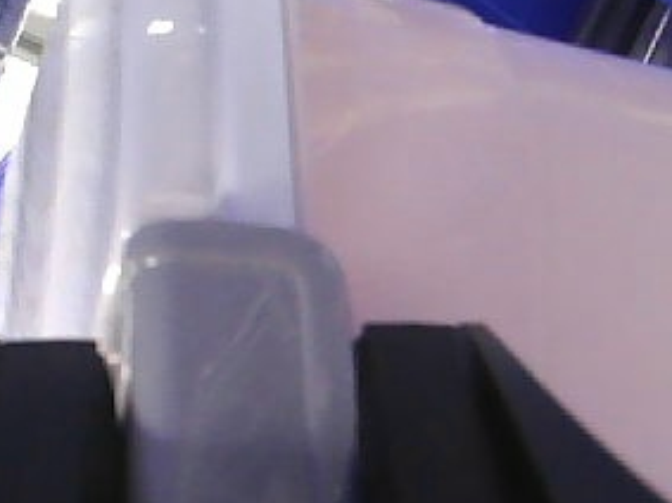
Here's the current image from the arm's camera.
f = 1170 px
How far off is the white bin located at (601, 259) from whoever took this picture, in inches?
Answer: Approximately 6.1 inches
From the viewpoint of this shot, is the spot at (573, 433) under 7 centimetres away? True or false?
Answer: False
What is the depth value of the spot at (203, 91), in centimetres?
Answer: Approximately 11.6 centimetres
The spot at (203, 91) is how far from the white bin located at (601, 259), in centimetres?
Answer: Approximately 6.4 centimetres
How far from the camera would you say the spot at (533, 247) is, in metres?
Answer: Approximately 0.153 metres
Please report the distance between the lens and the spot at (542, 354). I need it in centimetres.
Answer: Approximately 15.0 centimetres
